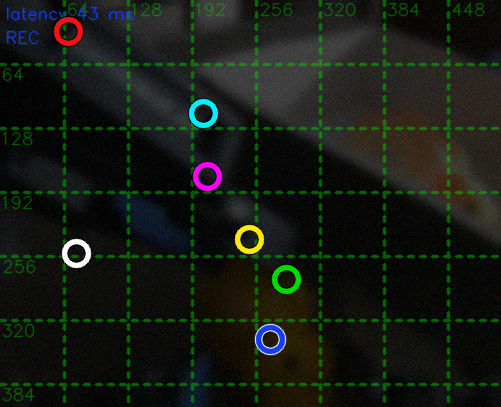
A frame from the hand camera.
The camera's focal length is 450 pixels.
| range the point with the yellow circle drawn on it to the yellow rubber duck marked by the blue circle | 3.2 cm. |
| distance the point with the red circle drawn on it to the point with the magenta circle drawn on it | 4.5 cm. |
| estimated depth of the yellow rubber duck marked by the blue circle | 13.1 cm. |
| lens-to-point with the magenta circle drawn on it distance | 10.2 cm. |
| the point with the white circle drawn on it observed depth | 23.1 cm. |
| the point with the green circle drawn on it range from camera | 16.4 cm. |
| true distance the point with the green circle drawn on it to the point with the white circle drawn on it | 12.8 cm. |
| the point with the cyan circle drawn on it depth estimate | 9.8 cm. |
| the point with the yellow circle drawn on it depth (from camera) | 14.1 cm. |
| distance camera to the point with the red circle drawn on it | 7.2 cm. |
